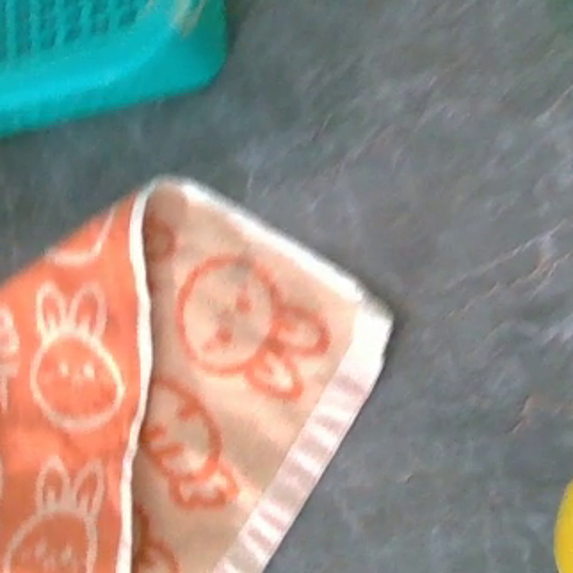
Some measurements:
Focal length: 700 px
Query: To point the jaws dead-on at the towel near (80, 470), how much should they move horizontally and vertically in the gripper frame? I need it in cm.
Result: Left by 5.5 cm; down by 15.0 cm.
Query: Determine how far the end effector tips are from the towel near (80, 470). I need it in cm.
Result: 23.0 cm.
